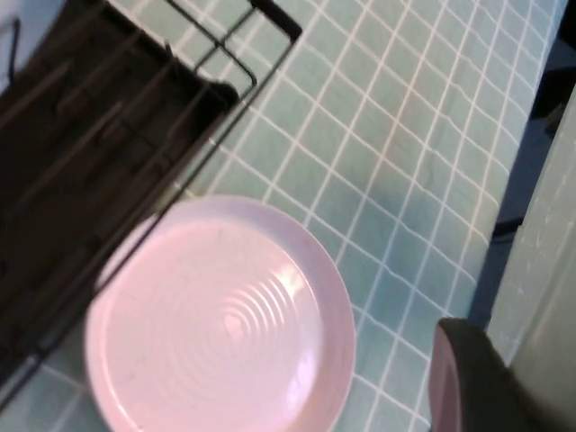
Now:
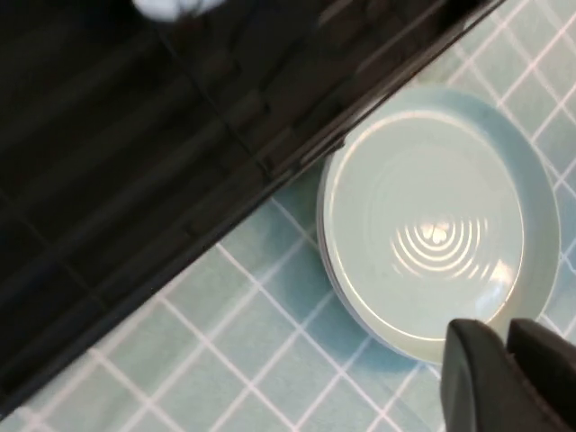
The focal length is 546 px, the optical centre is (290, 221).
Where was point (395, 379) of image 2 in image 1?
out of view
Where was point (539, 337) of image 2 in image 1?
on the gripper
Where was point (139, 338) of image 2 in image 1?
out of view
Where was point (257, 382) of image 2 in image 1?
out of view
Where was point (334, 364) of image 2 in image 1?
out of view
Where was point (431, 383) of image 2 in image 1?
out of view
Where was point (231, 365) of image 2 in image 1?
out of view
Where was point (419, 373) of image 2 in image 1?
out of view
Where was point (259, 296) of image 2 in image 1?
out of view
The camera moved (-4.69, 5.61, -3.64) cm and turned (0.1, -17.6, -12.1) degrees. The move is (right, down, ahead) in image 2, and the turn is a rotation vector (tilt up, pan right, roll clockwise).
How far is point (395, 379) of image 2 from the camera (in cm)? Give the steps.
In image 1: out of view, so can't triangulate
Estimated depth ≈ 40.1 cm
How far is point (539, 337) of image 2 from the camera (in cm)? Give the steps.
In image 1: it moves with the camera, so can't triangulate
Estimated depth ≈ 10.4 cm
